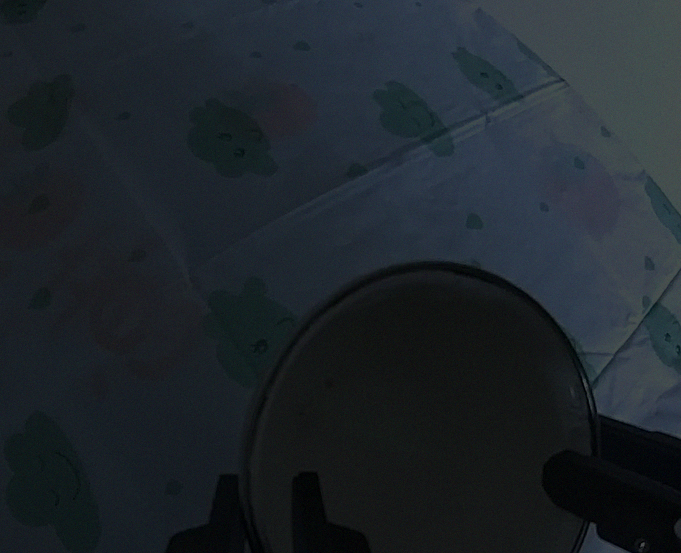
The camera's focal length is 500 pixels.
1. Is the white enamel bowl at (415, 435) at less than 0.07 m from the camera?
No
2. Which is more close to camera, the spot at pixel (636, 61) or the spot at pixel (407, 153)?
The spot at pixel (407, 153)
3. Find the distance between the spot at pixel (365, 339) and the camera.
About 0.151 m
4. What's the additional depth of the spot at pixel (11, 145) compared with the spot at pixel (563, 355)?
About 0.118 m
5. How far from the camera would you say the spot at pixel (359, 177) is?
About 0.293 m
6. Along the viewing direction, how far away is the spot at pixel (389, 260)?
About 0.273 m
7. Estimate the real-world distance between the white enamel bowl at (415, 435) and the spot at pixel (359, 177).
About 0.176 m
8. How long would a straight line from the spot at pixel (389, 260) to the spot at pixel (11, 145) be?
About 0.239 m
